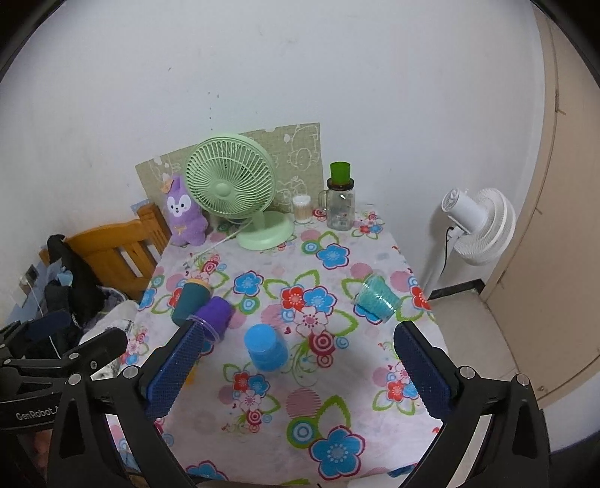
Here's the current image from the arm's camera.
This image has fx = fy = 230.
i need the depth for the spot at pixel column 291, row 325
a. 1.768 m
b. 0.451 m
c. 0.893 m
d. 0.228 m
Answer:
b
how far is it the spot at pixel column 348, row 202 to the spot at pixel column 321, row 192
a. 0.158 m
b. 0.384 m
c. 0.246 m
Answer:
a
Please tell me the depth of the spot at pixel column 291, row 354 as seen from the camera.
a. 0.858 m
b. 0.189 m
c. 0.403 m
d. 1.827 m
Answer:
c
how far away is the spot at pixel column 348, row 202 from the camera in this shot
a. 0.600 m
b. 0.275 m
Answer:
a
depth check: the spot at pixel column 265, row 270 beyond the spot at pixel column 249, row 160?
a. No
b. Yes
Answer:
b
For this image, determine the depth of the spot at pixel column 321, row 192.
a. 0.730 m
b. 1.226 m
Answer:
a
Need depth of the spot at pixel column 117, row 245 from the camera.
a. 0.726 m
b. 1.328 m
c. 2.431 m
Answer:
a
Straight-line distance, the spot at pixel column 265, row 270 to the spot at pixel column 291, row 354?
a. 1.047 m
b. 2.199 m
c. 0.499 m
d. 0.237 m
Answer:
d
